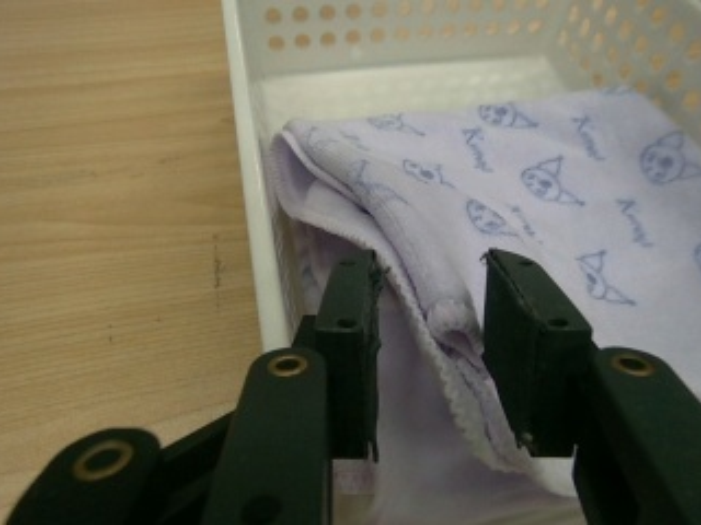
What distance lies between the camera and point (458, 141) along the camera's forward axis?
226 mm

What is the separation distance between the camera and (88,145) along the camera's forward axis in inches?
10.22

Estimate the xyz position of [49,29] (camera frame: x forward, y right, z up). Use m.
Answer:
(0.318, -0.193, 0.150)

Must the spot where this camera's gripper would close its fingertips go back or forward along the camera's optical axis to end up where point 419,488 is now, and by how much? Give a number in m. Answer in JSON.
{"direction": "forward", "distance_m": 0.026}

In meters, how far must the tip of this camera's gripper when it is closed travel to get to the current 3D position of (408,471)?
0.061

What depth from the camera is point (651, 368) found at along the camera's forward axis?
6.7 centimetres

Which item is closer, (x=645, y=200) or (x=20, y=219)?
(x=645, y=200)

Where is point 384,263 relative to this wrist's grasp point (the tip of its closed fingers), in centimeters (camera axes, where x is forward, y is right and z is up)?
(2.6, -0.8, 0.7)

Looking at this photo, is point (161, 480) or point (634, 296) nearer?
point (161, 480)

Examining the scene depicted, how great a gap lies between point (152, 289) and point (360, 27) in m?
0.187

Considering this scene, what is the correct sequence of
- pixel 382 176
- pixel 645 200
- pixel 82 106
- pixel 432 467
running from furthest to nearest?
1. pixel 82 106
2. pixel 645 200
3. pixel 382 176
4. pixel 432 467

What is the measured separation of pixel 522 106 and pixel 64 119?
0.247 meters

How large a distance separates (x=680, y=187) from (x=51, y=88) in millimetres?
336

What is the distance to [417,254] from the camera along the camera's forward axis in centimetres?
13.4

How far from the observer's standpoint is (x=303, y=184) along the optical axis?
0.181m

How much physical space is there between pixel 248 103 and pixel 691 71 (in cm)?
20.2

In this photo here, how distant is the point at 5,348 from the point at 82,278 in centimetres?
3.8

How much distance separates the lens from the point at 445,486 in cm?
13.8

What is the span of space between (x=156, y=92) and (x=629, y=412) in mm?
296

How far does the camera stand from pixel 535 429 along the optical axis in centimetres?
7.7

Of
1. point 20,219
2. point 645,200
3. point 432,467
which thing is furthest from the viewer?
point 20,219

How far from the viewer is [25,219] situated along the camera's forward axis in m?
0.231

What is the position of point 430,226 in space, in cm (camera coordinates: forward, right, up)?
(14.8, 2.5, 1.1)

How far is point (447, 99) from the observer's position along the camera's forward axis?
28.5 cm

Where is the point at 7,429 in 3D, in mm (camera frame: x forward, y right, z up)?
(178, -122, -60)

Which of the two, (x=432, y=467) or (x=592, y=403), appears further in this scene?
(x=432, y=467)

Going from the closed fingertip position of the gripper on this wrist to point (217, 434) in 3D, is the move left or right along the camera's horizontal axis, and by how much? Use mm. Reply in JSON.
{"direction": "left", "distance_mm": 37}
